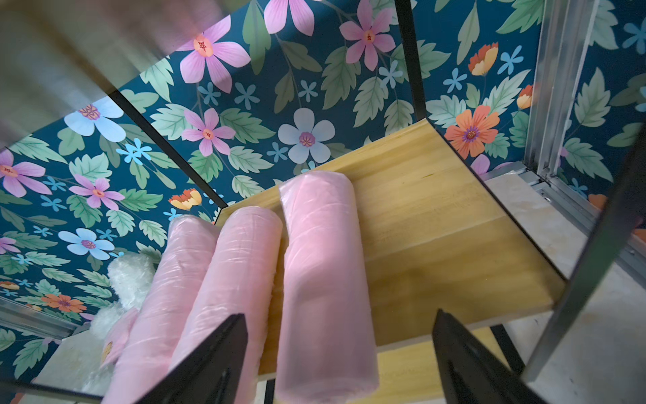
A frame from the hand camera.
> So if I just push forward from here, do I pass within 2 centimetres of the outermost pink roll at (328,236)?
yes
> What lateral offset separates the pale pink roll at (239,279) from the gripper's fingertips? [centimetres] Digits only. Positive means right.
-6.8
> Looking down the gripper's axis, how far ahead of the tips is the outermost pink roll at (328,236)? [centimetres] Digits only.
5.9
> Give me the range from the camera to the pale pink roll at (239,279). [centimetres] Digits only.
15.0
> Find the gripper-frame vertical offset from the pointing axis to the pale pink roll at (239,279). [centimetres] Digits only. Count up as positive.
-2.5
